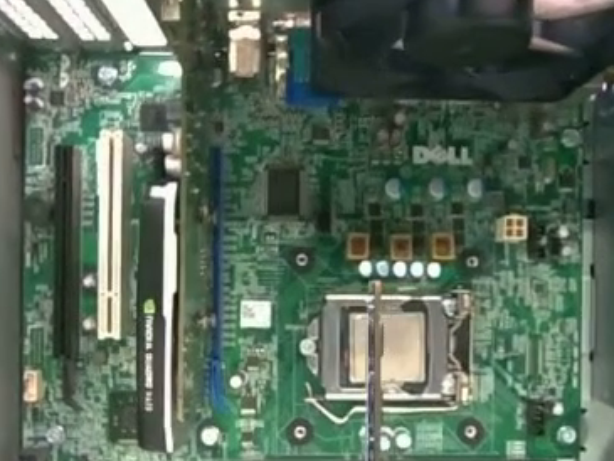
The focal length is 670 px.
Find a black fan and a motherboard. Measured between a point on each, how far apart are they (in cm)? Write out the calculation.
Black fan: at (505, 15), depth ≈ 18.1 cm
Motherboard: at (221, 209), depth ≈ 29.0 cm
Gap in the image plane ≈ 10.3 cm
Depth gap = 29.0 − 18.1 = 10.9 cm
Straight-line distance = √(gap in the image plane² + depth gap²) = √(10.3² + 10.9²) = 15.0 cm
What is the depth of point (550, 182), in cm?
29.6
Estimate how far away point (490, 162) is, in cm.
29.5
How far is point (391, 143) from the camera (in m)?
0.29
